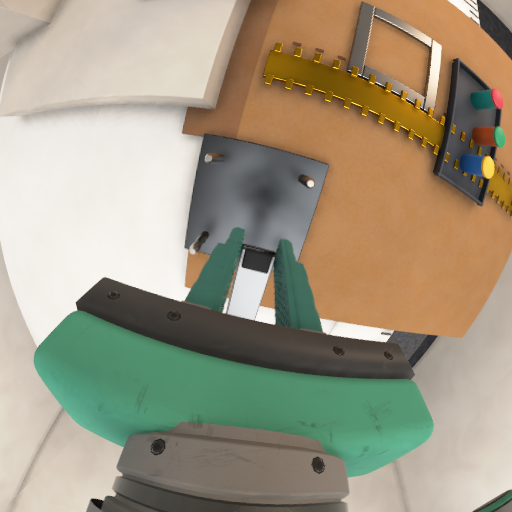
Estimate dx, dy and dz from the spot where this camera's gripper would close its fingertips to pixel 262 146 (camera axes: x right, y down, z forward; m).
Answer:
(0.005, -0.130, 0.058)

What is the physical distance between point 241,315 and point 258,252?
0.07 meters

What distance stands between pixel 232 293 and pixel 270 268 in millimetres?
45

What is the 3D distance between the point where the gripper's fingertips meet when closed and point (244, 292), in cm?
4.6

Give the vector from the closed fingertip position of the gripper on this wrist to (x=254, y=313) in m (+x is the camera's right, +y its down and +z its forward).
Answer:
(-0.005, 0.066, 0.012)

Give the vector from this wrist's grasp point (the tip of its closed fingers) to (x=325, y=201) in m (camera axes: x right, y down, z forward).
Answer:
(0.093, -0.066, 0.090)

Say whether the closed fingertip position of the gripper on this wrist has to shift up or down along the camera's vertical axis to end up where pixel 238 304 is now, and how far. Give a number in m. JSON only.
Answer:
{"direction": "down", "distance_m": 0.057}

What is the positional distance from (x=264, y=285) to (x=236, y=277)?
0.087 feet

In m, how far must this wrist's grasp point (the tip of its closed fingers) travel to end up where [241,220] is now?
0.11

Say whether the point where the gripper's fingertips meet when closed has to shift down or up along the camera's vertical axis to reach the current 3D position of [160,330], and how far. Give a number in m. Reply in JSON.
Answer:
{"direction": "down", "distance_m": 0.032}

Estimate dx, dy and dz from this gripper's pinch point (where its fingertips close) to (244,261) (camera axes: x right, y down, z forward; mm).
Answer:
(-13, 14, -18)

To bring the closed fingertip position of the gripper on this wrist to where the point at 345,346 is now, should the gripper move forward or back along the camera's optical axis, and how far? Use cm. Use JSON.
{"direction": "back", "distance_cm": 13.2}

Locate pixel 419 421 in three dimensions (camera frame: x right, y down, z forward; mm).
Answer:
(52, 52, 45)

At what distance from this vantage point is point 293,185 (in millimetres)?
285

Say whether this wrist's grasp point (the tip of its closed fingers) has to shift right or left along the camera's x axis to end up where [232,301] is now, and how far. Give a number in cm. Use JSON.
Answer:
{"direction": "left", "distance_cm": 2.6}

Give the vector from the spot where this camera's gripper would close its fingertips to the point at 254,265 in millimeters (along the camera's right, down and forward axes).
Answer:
(-5, 18, -17)

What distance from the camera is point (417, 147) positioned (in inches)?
9.90

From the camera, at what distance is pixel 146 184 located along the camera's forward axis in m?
0.31

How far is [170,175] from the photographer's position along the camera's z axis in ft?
0.99

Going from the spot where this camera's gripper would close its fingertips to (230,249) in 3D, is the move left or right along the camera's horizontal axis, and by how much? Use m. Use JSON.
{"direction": "left", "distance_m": 0.021}
